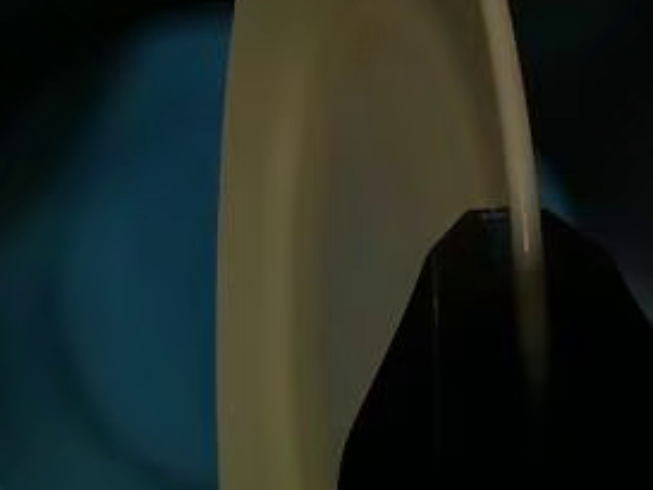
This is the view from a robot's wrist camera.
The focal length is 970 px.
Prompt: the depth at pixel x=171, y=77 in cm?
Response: 34.7 centimetres

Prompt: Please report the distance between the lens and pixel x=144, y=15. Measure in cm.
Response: 35.1 centimetres

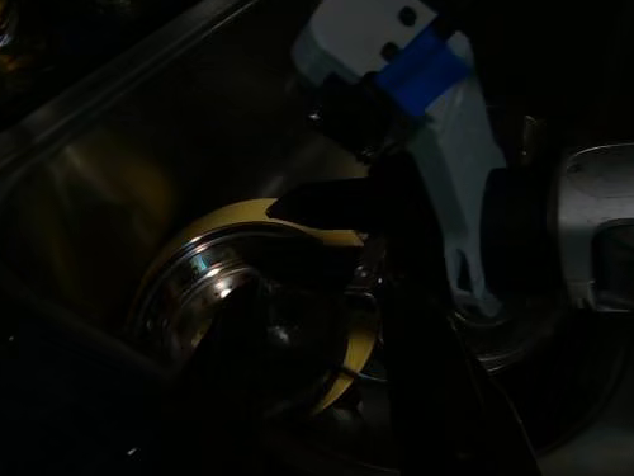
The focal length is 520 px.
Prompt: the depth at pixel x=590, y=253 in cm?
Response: 17.8 centimetres

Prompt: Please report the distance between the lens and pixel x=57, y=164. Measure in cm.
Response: 31.8 centimetres

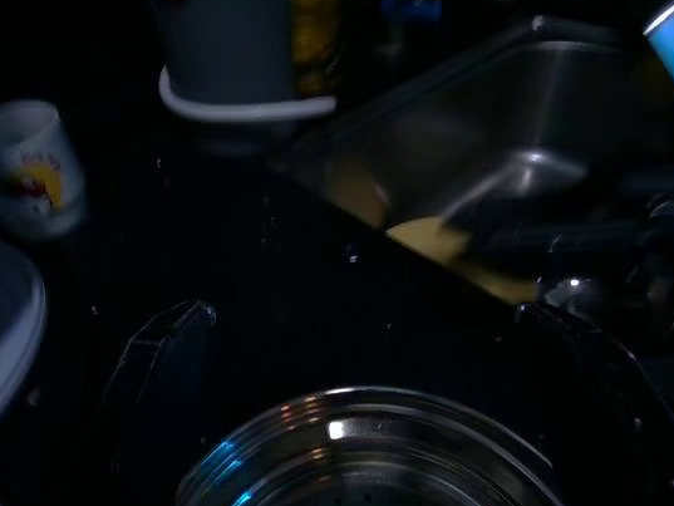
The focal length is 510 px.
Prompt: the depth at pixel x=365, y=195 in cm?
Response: 58.4 centimetres

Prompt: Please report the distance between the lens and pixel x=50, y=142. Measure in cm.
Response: 36.4 centimetres

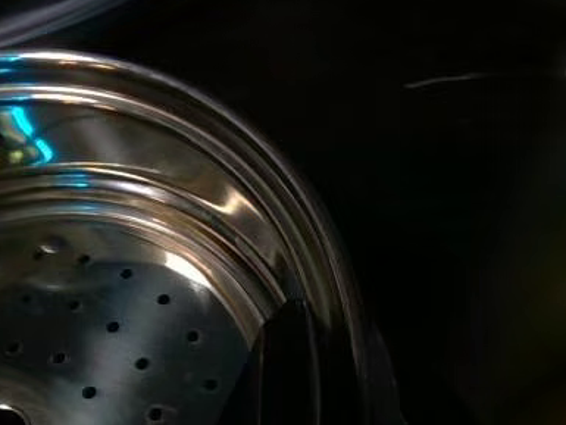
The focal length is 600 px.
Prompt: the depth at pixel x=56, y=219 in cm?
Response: 21.7 centimetres

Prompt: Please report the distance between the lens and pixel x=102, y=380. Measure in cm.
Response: 18.1 centimetres

